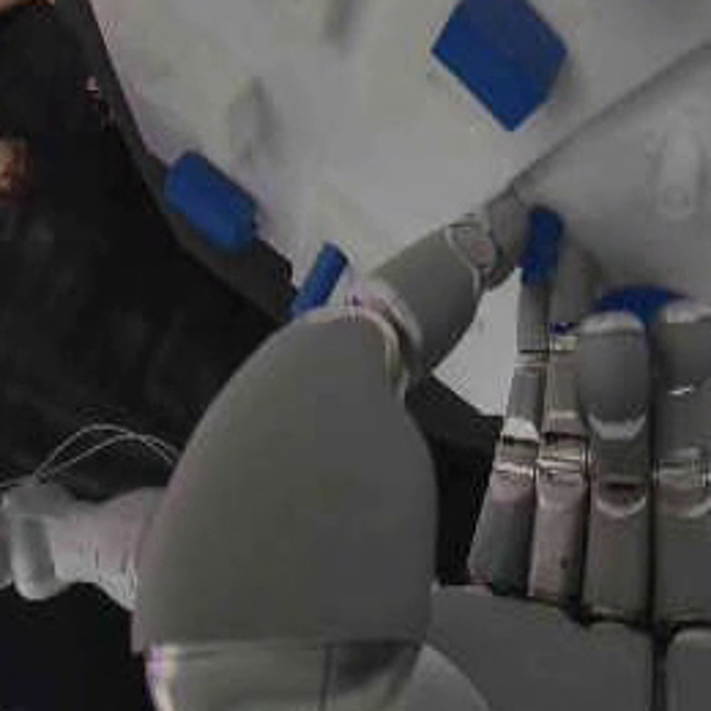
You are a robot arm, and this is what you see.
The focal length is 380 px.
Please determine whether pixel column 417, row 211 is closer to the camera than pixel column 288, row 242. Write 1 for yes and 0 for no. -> 1
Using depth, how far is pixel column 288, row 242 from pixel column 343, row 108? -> 15.8 centimeters
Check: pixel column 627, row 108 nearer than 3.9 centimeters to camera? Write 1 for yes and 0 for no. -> 0
